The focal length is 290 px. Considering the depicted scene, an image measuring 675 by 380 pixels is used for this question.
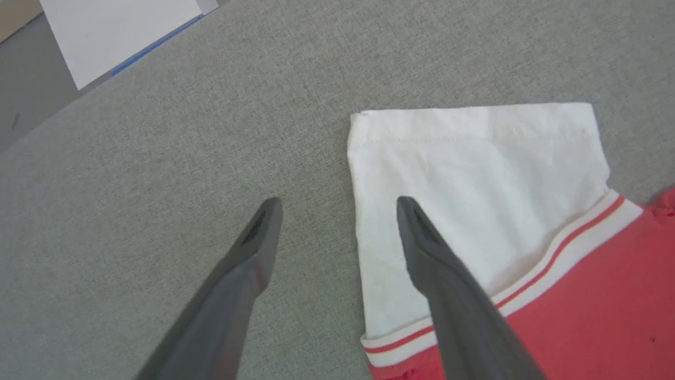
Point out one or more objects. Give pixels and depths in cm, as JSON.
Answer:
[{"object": "garment", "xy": [482, 178], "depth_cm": 15.4}]

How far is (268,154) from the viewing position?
165 mm

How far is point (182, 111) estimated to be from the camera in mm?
171

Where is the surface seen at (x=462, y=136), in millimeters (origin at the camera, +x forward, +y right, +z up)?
(155, 67, 29)

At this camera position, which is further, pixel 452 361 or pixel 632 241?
pixel 632 241

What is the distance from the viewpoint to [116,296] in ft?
0.567

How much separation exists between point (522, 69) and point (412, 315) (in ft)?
0.480

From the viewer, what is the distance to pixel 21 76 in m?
0.549

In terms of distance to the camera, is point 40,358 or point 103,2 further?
point 103,2

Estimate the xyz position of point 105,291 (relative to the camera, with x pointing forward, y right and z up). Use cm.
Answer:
(17.4, -14.7, -6.5)

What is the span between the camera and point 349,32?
6.46 inches

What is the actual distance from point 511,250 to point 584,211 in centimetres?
4.5

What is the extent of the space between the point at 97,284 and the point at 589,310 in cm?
29.1

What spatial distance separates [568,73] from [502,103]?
39 mm

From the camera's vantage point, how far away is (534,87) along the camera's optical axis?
15.5 centimetres

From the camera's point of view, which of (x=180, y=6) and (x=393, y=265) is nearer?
(x=393, y=265)

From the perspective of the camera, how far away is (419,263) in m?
0.086

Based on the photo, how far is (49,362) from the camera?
0.595 feet
